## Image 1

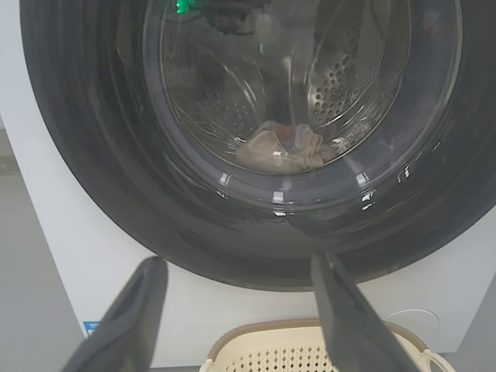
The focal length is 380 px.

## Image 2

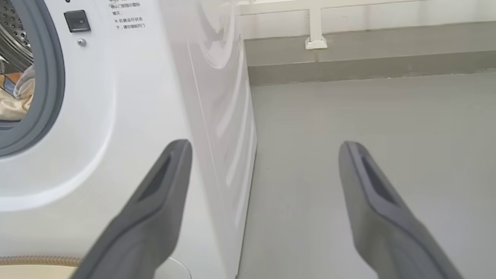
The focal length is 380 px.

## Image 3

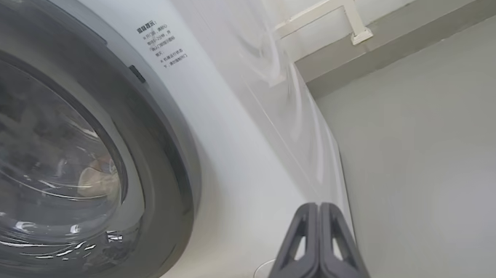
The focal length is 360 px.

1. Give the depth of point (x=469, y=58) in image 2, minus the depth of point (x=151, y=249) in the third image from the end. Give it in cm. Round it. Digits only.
61
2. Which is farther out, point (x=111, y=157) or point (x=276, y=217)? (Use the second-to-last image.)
point (x=276, y=217)
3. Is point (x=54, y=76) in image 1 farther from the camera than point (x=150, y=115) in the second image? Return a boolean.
False
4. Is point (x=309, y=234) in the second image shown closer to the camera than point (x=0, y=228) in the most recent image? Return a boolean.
False
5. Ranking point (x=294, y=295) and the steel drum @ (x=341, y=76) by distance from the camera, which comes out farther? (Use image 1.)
point (x=294, y=295)
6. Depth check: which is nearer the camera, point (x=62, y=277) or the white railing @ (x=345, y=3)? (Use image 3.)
point (x=62, y=277)
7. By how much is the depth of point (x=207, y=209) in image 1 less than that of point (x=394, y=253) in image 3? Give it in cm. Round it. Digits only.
15
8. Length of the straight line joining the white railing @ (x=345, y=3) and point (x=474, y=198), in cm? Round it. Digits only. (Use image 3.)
72
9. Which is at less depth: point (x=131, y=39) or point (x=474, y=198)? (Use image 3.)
point (x=131, y=39)
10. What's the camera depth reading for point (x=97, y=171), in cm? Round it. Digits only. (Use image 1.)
36
